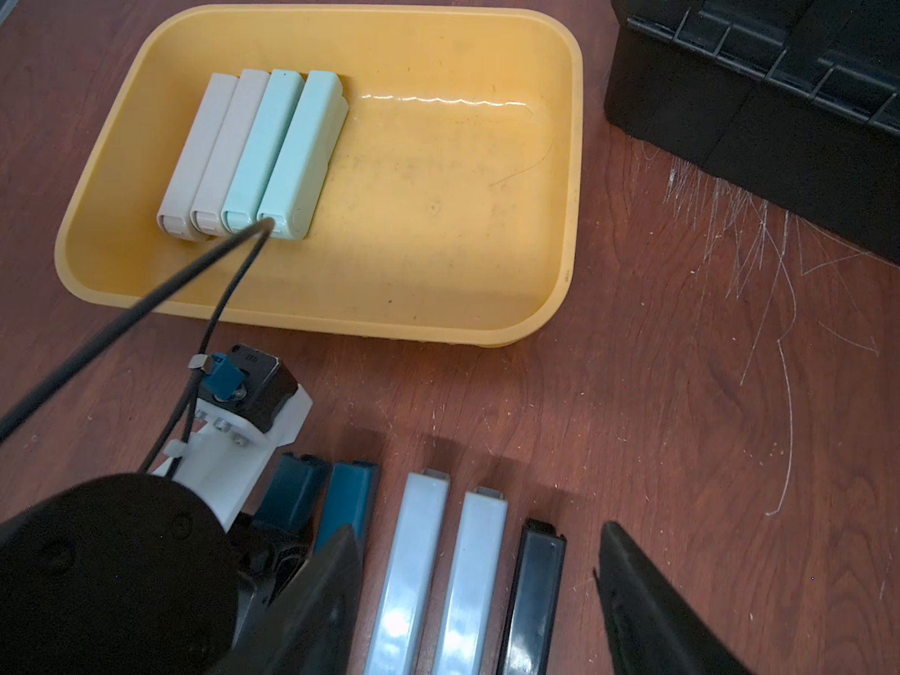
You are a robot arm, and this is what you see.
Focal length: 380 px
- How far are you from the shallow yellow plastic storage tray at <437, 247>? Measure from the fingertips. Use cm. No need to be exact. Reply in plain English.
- Around 25 centimeters to the shallow yellow plastic storage tray at <437, 247>.
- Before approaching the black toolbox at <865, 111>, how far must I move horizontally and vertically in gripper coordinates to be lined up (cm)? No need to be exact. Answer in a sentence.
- The in-plane displacement from the gripper axis to the black toolbox at <865, 111> amounts to 21 centimeters to the right and 10 centimeters up.
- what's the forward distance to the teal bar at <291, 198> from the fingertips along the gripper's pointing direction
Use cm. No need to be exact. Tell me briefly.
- 25 centimeters in the pointing direction.
